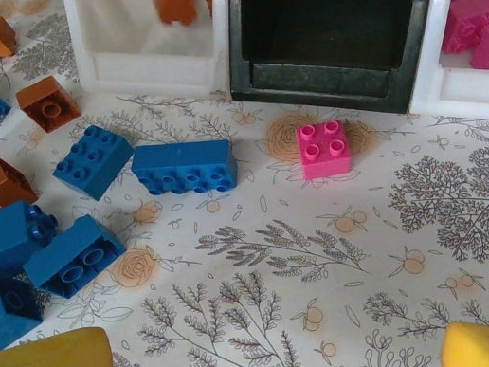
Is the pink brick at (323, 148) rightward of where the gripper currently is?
Yes.
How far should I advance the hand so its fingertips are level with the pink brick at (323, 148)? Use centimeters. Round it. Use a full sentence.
Moving straight along its axis, the tool tip reaches the level of the pink brick at (323, 148) after 16 cm.
